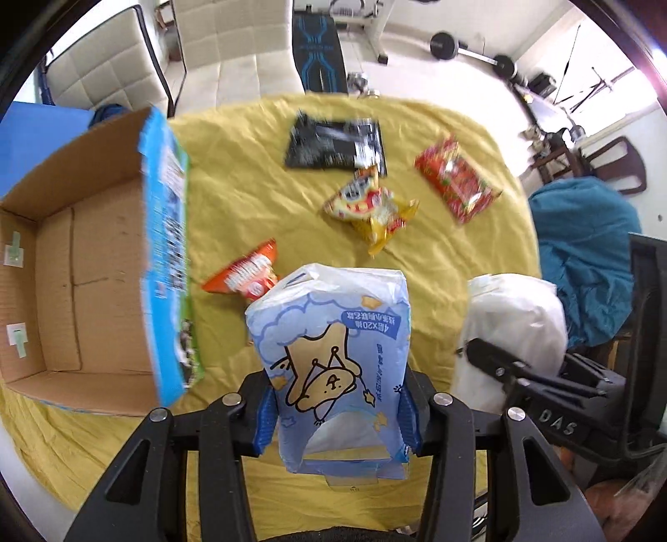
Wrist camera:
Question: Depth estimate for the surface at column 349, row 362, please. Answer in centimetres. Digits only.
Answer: 8.6

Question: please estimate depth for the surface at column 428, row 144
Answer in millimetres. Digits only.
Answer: 343

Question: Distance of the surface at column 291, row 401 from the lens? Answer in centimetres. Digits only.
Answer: 8.9

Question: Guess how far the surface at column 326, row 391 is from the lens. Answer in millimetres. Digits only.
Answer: 88

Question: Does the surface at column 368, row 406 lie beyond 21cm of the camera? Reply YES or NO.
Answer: NO

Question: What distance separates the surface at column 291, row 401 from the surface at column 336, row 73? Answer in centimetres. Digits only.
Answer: 136.4

